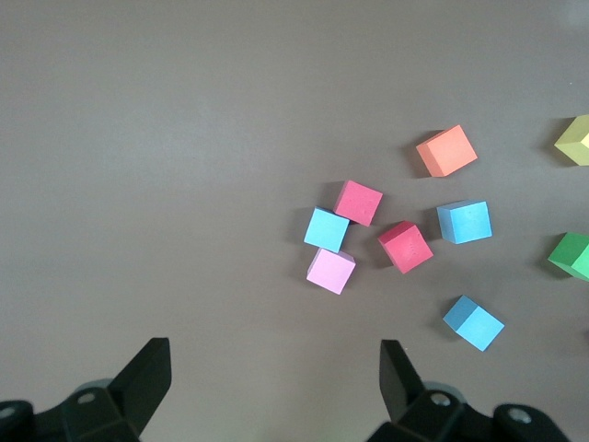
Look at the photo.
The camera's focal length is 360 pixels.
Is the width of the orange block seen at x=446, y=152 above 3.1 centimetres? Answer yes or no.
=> yes
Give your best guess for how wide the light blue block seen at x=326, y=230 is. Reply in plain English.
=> Something like 6 centimetres.
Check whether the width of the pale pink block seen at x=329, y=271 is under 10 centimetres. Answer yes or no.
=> yes
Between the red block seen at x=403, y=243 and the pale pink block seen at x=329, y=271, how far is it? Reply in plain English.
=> ~13 centimetres
